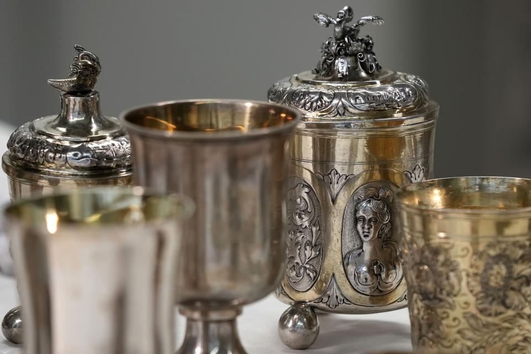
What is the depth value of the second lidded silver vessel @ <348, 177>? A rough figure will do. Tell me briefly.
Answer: I'd say 26 inches.
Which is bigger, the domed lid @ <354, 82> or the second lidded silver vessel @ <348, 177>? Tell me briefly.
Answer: In real life, the second lidded silver vessel.
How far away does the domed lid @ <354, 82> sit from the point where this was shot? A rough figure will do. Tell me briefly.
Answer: I'd estimate 26 inches.
